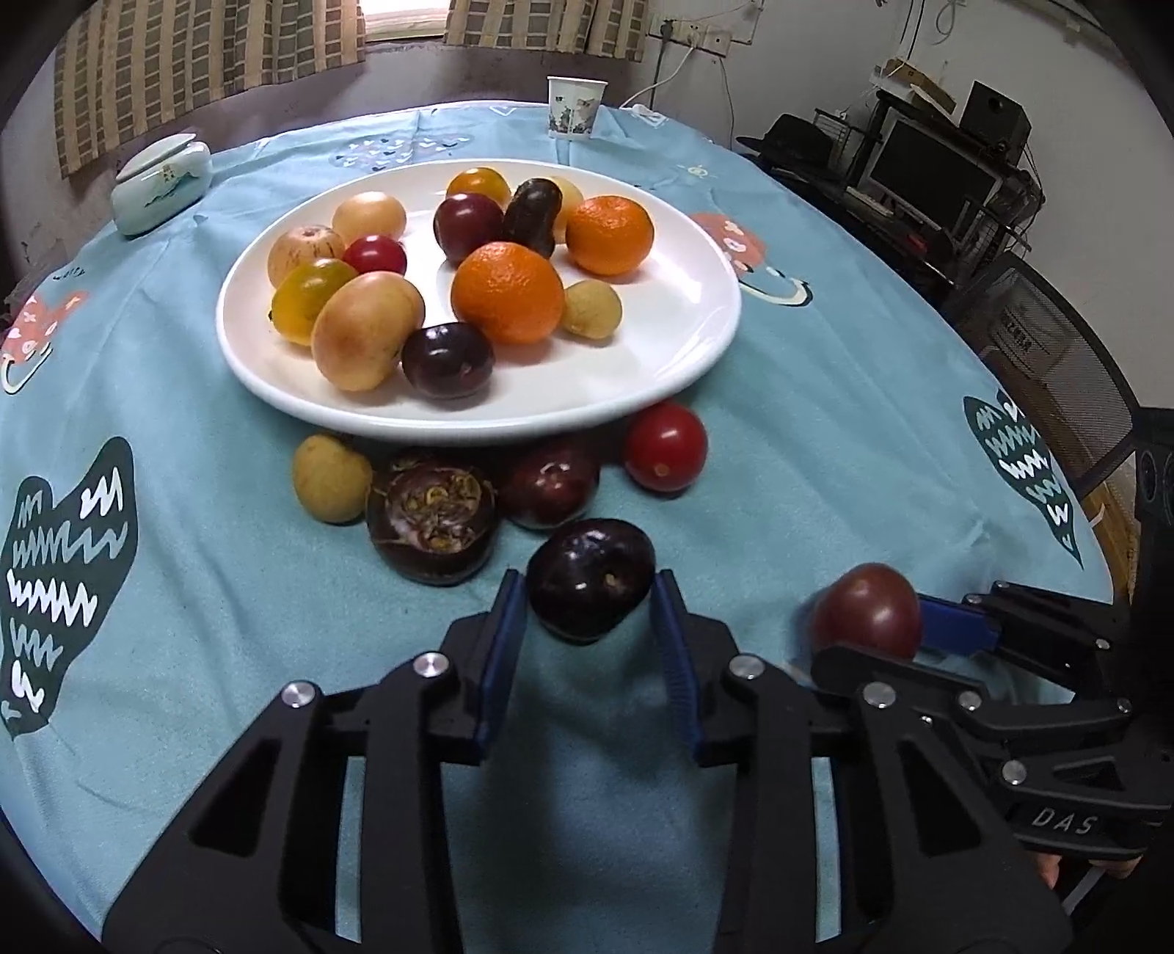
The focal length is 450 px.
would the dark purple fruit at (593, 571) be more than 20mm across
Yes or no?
yes
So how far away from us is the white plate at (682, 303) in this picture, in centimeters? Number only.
21.7
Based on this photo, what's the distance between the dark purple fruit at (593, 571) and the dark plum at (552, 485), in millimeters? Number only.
28
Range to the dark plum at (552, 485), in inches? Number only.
4.9
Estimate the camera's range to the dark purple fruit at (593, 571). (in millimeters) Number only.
109
